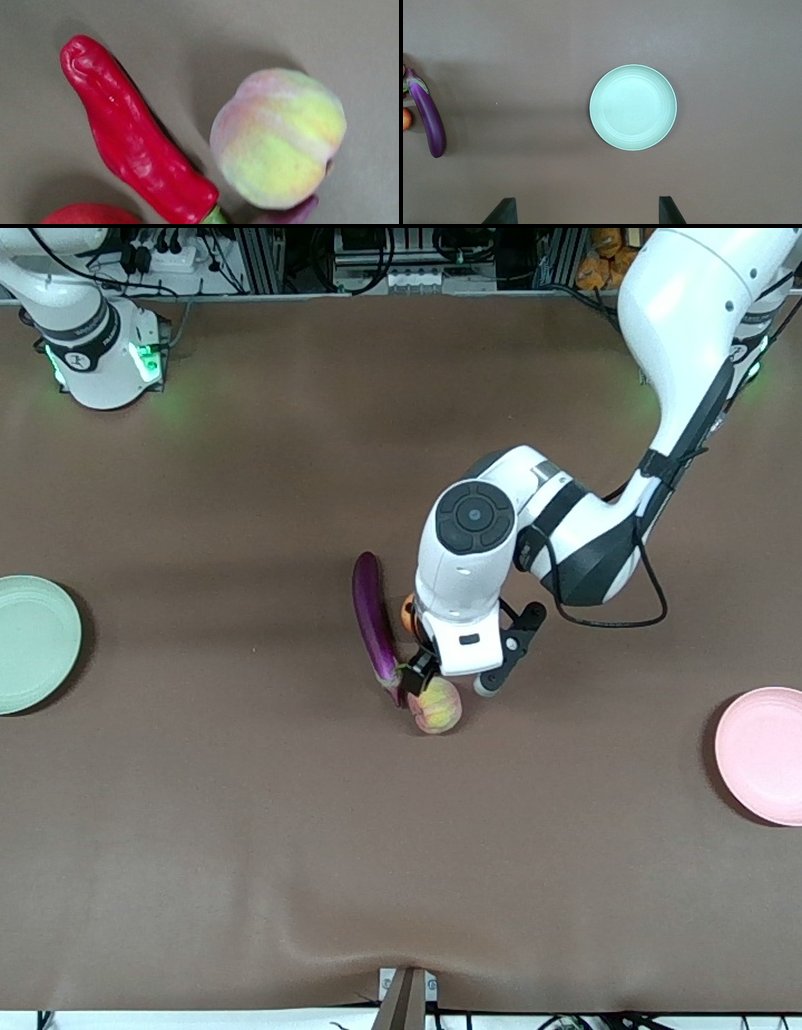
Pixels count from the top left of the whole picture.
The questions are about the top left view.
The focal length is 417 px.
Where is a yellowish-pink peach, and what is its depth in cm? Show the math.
Pixel: (279, 139)
Opposite edges: (236, 190), (320, 83)
Apparent size = √((320 − 236)² + (190 − 83)²) = 136 px
Physical size ≈ 7.3 cm
Distance from the camera = focal length × physical size ÷ apparent size = 417 × 7.3 ÷ 136 = 22.4 cm
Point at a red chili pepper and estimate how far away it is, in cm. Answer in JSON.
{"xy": [136, 142], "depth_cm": 24.6}
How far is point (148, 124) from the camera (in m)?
0.249
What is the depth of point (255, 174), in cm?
21.4
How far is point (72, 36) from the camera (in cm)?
26.1
